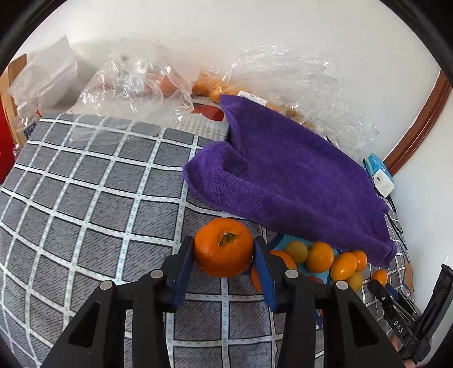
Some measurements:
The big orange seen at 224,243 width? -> about 3.7 cm
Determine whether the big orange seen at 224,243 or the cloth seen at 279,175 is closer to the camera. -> the big orange
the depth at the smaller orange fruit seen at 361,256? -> about 16.2 cm
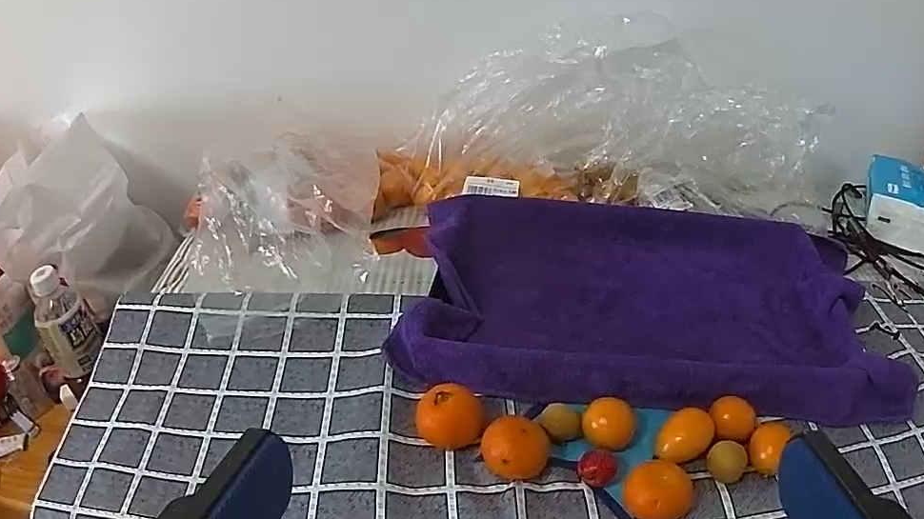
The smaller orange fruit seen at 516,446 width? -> about 4.1 cm
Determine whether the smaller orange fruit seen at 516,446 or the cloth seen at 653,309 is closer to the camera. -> the smaller orange fruit
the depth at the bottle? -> about 42.8 cm
